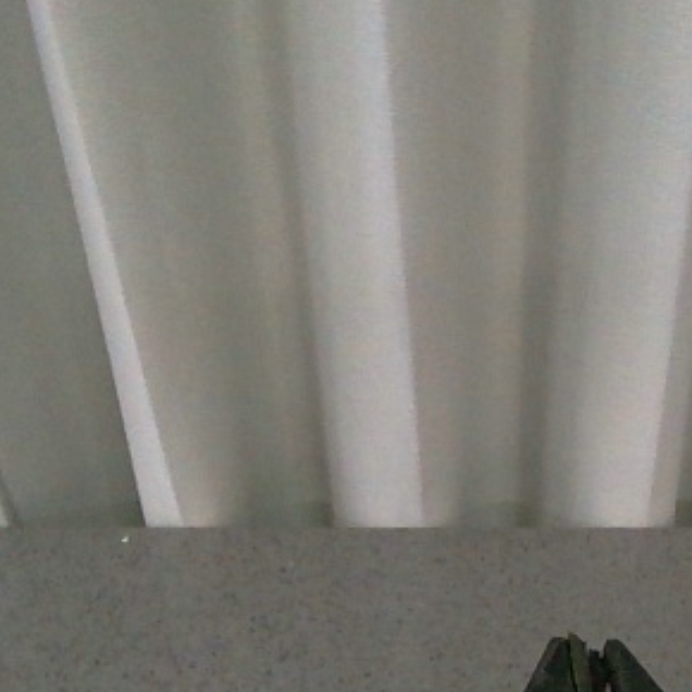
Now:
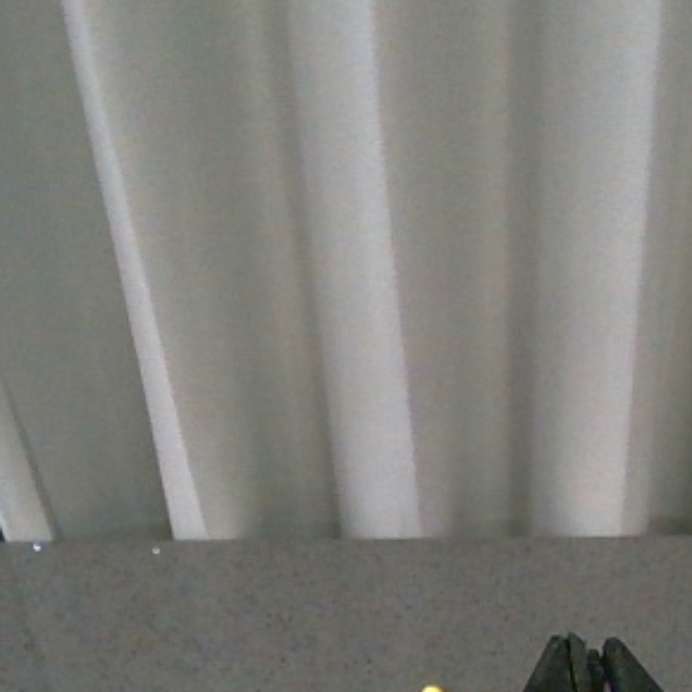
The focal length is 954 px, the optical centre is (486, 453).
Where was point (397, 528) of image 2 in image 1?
[396, 516]
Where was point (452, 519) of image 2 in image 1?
[458, 505]
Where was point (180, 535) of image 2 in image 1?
[152, 522]
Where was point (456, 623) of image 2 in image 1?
[465, 631]
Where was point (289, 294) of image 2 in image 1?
[277, 252]
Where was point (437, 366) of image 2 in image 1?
[445, 337]
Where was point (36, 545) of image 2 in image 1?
out of view
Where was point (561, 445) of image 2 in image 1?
[582, 427]
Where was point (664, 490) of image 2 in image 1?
out of view
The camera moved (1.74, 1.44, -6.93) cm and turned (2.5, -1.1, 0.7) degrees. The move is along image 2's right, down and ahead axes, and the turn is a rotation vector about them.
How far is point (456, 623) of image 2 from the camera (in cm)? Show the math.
Same point in image 1: (465, 631)
Lens distortion: small
Corrected for the turn = (465, 631) rotated by (-2.5, 1.1, -0.7) degrees = (486, 675)
Parallax in y = 675 - 623 = 52 px
Pixels from centre = 675 - 453 = 222 px
Depth = (focal length × move down - pixels from centre × move ahead) / parallax = (954 × 1.44 - 222 × (-6.93)) / 52 = (1373.76 - (-1538.46)) / 52 = 2912.22 / 52 = 56.0 cm
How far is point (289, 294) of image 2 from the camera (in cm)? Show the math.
Same point in image 1: (277, 252)
Lens distortion: small
Corrected for the turn = (277, 252) rotated by (-2.5, 1.1, -0.7) degrees = (296, 298)
Parallax in x = 296 - 289 = 7 px, too small to triangulate
Depth by eye ≈ 62.4 cm
